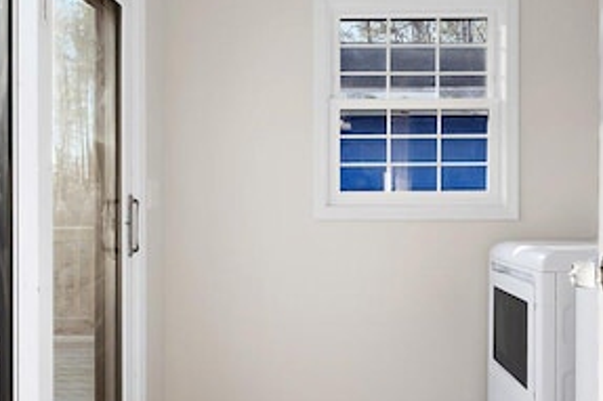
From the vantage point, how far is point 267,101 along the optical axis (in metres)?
3.83

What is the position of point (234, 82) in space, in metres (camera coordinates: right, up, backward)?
(-0.33, 0.58, -3.83)

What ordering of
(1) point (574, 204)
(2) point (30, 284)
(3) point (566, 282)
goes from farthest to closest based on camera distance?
(1) point (574, 204) > (3) point (566, 282) > (2) point (30, 284)

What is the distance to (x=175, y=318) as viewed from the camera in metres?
3.83

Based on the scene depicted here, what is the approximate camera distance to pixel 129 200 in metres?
3.24

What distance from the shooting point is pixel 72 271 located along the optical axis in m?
2.59

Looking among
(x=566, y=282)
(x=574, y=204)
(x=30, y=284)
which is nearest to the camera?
(x=30, y=284)

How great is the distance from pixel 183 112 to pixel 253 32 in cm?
52

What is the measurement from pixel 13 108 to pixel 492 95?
8.02 feet

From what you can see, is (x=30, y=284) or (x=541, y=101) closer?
(x=30, y=284)

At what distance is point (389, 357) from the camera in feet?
12.5

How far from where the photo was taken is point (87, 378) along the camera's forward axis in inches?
109

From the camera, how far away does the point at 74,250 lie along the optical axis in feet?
8.60

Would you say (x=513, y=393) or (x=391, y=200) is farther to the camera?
(x=391, y=200)

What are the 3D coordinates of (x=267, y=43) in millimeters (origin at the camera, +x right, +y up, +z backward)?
(-164, 775, -3838)

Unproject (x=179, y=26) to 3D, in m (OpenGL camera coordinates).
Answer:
(-0.60, 0.86, -3.85)

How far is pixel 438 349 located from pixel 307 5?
1819 millimetres

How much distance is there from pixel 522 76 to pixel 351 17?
89 cm

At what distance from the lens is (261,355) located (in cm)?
383

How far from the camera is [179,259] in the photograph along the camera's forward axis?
3831 mm

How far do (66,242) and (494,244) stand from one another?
211 centimetres

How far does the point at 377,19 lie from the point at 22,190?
2256 millimetres
